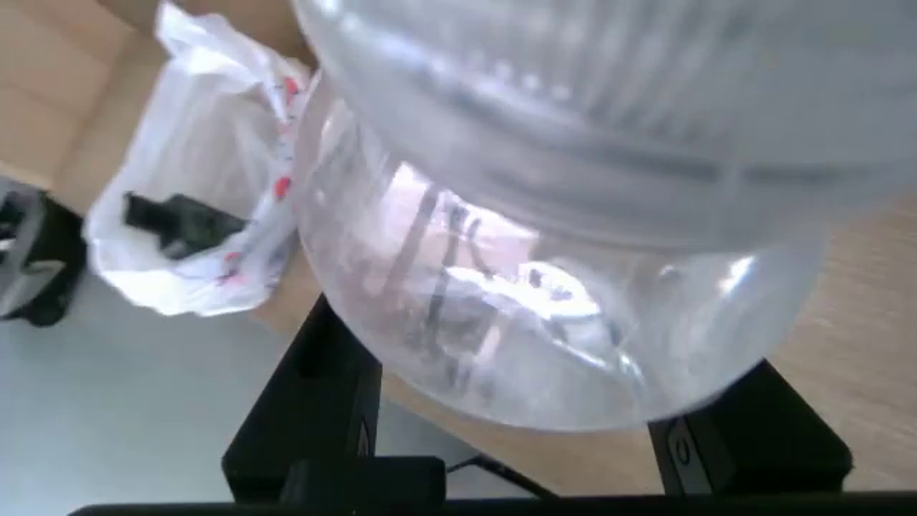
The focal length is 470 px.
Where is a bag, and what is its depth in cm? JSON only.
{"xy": [215, 136], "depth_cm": 59.7}
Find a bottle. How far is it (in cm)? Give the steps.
Pixel: (189, 224)
Opposite edges: (166, 255), (189, 198)
Size in pixels = √((189 - 166)² + (255 - 198)²) = 61 px
Actual size ≈ 6.1 cm
Depth = focal length · actual size / size in pixels = 470 · 6.1 / 61 = 47.0 cm
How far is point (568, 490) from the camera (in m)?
0.331
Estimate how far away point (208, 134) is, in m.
0.591
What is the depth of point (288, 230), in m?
0.478
